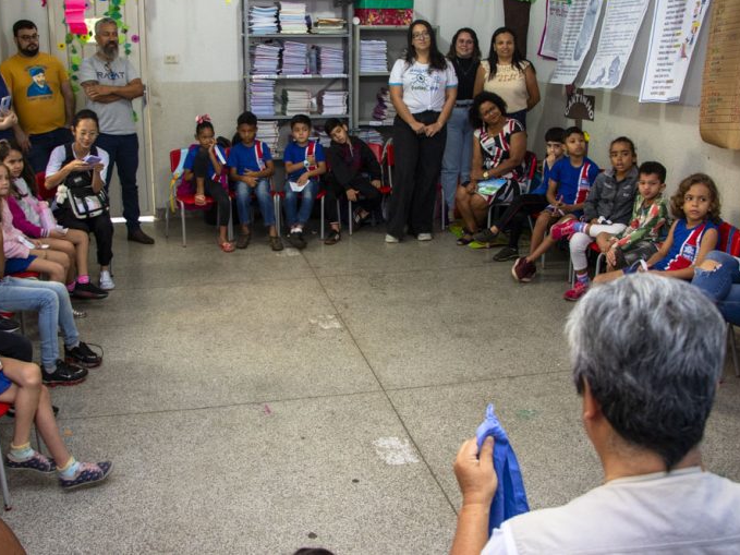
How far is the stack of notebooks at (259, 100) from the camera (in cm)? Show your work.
Endpoints: (261, 78), (261, 117)
Actual span ~ 33.6 cm
Apparent span = 117 - 78 = 39 px
Focal length ~ 830 px
Distance = focal length * actual span / apparent span = 830 * 33.6 / 39 = 715.1 cm
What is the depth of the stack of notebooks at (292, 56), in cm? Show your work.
Endpoints: (294, 41), (294, 75)
Actual span ~ 30.0 cm
Apparent span = 75 - 41 = 34 px
Distance = focal length * actual span / apparent span = 830 * 30.0 / 34 = 732.4 cm
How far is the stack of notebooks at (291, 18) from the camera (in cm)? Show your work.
Endpoints: (293, 2), (293, 34)
Actual span ~ 27.1 cm
Apparent span = 34 - 2 = 32 px
Distance = focal length * actual span / apparent span = 830 * 27.1 / 32 = 702.9 cm
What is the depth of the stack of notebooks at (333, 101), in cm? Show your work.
Endpoints: (319, 103), (347, 103)
Actual span ~ 25.0 cm
Apparent span = 347 - 319 = 28 px
Distance = focal length * actual span / apparent span = 830 * 25.0 / 28 = 741.1 cm
